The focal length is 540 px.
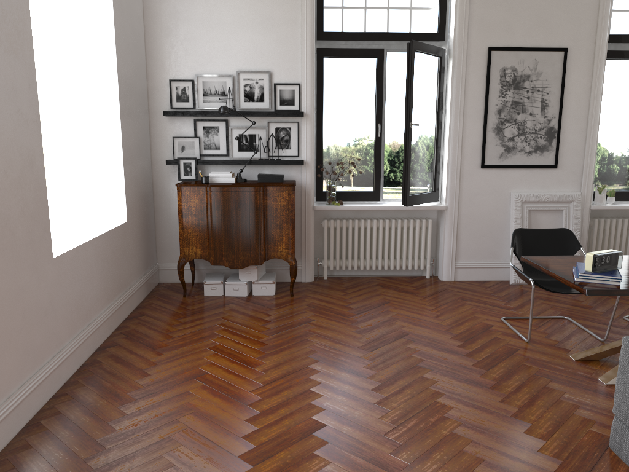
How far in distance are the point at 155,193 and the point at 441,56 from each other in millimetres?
3617

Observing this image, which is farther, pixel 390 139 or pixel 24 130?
pixel 390 139

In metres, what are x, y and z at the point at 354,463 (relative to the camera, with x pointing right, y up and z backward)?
(0.21, -1.13, -2.85)

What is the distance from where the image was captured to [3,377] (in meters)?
3.02

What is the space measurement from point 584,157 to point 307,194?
3.23 meters

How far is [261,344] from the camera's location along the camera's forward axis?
4491mm

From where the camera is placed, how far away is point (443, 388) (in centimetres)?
372

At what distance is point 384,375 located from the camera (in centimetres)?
391

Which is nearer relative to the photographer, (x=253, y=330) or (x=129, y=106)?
(x=253, y=330)

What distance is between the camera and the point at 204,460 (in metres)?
2.88

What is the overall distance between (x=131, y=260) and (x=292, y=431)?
9.64 feet

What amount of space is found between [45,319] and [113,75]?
2.50 m

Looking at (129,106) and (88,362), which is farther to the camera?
(129,106)

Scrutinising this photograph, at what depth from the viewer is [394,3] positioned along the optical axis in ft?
20.2

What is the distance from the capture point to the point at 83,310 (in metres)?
4.14

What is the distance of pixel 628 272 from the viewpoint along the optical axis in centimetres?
382

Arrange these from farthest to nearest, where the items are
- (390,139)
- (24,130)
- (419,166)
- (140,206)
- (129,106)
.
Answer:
(390,139)
(419,166)
(140,206)
(129,106)
(24,130)

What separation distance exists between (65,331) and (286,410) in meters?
1.68

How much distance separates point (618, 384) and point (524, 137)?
3.92 meters

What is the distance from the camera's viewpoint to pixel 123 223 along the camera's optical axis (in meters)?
5.13

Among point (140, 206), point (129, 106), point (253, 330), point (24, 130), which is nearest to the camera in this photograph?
point (24, 130)

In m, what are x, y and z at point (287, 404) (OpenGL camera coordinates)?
(-0.17, -1.00, -3.48)

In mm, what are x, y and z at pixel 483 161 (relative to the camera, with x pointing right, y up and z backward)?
(1936, 983, -6231)
